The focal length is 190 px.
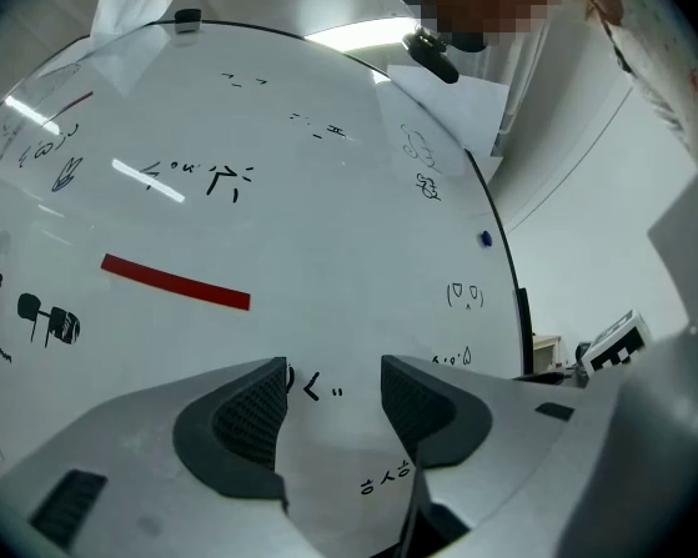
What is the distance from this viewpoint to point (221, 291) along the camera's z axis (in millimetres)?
101

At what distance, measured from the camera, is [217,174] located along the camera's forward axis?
0.111m

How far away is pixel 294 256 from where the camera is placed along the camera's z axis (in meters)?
0.129

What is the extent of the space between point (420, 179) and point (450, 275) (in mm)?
139

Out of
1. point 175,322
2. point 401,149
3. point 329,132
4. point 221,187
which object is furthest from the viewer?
point 401,149

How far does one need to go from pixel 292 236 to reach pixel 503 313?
1.169ft

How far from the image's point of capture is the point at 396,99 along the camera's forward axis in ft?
1.001

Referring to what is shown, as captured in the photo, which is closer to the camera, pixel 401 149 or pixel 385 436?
pixel 385 436

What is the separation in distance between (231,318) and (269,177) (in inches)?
4.39

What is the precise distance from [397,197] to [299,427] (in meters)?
0.232

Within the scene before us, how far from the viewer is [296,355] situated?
4.57 inches

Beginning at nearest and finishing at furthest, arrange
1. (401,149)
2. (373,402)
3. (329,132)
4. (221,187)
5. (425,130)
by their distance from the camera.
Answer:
(221,187)
(373,402)
(329,132)
(401,149)
(425,130)

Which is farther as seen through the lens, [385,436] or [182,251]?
[385,436]

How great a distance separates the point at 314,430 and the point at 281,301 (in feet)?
0.300

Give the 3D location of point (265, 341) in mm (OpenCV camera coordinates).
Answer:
(-51, 40, 108)

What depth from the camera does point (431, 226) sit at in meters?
0.221

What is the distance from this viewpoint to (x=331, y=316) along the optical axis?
13.3cm

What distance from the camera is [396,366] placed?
0.085 metres

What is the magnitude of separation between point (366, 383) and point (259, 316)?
0.305ft

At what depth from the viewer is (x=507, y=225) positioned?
2.250m

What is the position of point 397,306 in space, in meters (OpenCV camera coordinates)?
(0.043, 0.024, 0.165)

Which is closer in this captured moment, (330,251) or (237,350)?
(237,350)

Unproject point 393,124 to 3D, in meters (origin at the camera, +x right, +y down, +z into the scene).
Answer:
(0.080, -0.258, 0.257)
